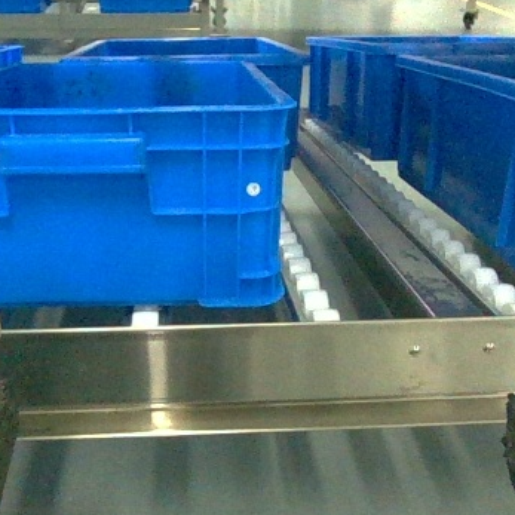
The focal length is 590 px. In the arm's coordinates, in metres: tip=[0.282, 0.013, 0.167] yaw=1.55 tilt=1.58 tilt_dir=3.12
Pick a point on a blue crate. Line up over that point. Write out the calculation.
Blue crate: pixel (85, 181)
Going straight down, the gripper lands: below the image
Error right in the image ≈ -0.099 m
Error up in the image ≈ 0.335 m
Image right, in the arm's axes = (cos(yaw), sin(yaw)) = (cos(1.55), sin(1.55)) = (0.021, 1.000)
Image up, in the arm's axes = (-sin(yaw), cos(yaw)) = (-1.000, 0.021)
Move = error right · image right + error up · image up = -0.099 · (0.021, 1.000) + 0.335 · (-1.000, 0.021) = (-0.337, -0.092) m
Goal = tip + move = (0.282, 0.013) + (-0.337, -0.092) = (-0.055, -0.079) m
Length of the move = √((-0.337)² + (-0.092)²) = 0.349 m
Lined up to begin with (within 0.02 m)? 0.349 ≥ 0.02, so no
